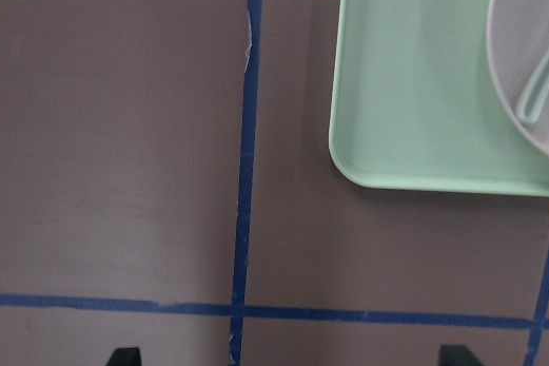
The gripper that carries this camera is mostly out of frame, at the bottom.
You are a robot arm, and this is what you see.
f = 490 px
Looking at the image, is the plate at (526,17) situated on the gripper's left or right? right
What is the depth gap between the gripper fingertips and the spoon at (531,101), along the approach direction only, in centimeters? around 20.7 cm
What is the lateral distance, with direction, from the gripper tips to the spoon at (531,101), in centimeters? right 17.5 cm
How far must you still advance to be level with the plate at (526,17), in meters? around 0.208 m
